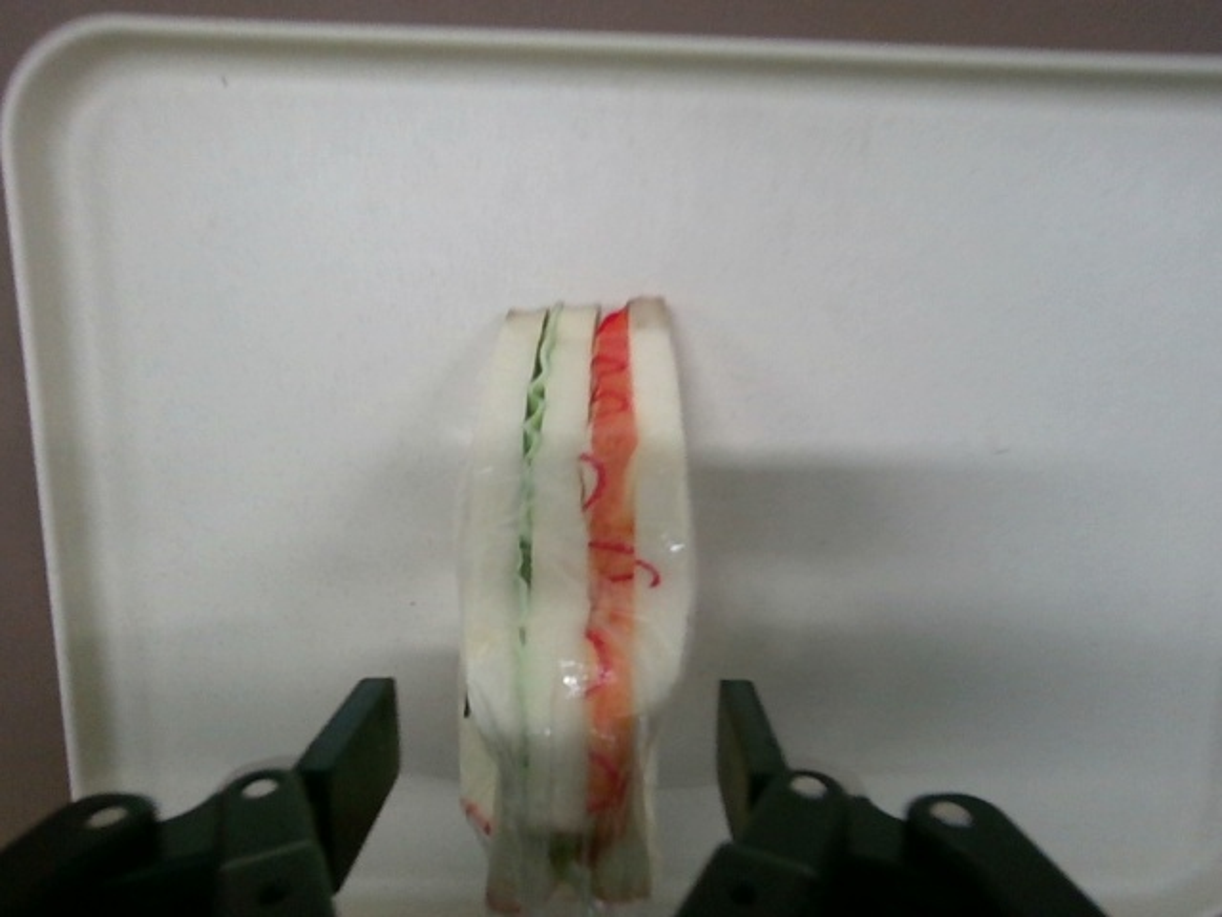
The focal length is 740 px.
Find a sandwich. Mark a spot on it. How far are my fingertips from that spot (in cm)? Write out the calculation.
Where the fingertips would meet: at (561, 705), depth ≈ 16.3 cm
Sandwich: at (573, 612), depth ≈ 15.0 cm
Forward = object depth − fingertip depth = 15.0 − 16.3 = -1.3 cm
Right of the fingertips ≈ 0.4 cm
Down from the fingertips ≈ -2.3 cm
Straight-line distance = √(forward² + right² + down²) = √((-1.3)² + 0.4² + (-2.3)²) = 2.7 cm
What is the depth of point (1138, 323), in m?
0.22
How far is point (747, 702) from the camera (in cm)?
14.1
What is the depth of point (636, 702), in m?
0.14
